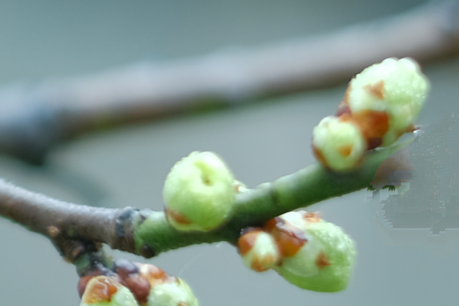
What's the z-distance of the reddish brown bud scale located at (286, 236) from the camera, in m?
It's roughly 0.052 m from the lens.
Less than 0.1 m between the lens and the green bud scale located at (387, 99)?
Yes
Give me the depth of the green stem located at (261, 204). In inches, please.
2.0 in or so.
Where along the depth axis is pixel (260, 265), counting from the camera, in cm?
Roughly 5.1 cm from the viewpoint.
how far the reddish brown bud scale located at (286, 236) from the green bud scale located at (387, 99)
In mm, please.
It comes to 12 mm.
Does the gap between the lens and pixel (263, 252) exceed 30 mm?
Yes
